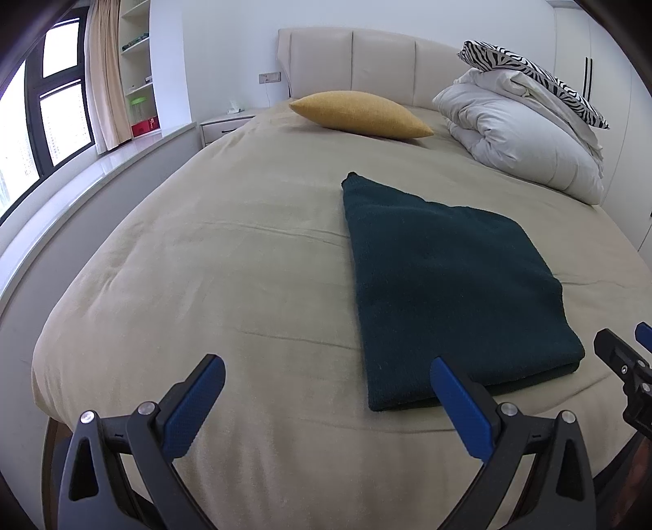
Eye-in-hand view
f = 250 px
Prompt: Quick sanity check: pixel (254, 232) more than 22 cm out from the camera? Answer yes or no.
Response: yes

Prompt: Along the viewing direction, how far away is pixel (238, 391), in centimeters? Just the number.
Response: 15.5

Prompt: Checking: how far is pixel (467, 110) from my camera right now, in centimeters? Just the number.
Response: 56.5

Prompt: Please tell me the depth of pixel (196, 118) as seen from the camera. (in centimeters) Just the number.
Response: 136.6

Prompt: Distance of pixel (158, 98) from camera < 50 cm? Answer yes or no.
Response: no

